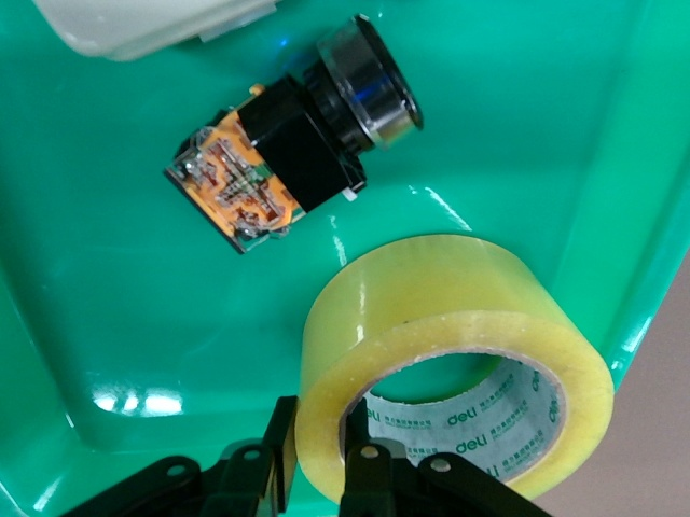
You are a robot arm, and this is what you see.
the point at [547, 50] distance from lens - 0.130m
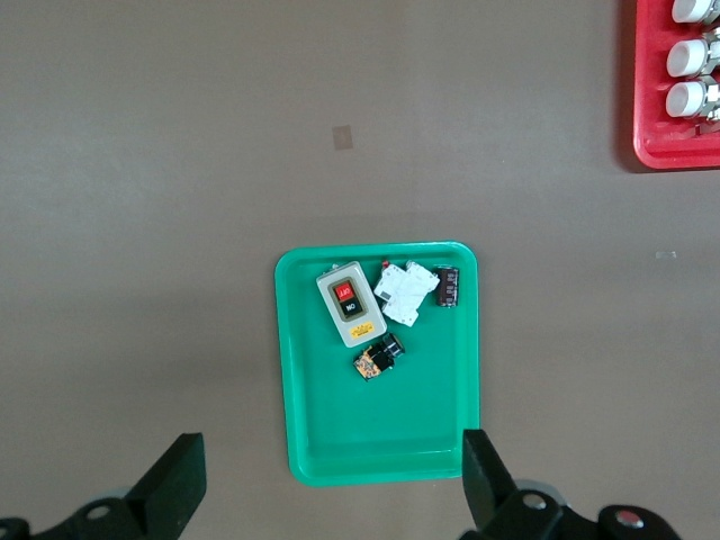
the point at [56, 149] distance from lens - 0.556m
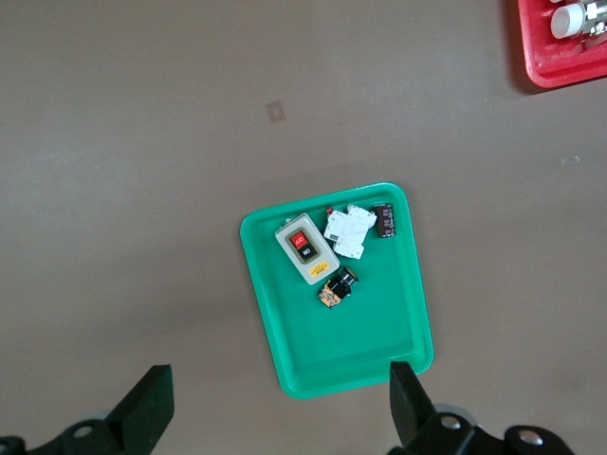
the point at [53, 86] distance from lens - 0.552m
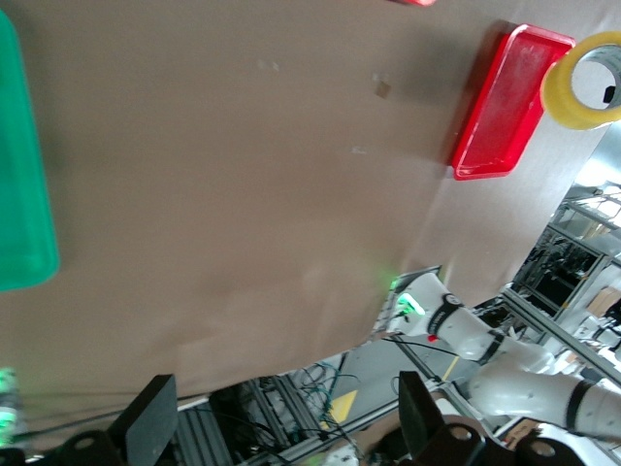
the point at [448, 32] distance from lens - 0.663m
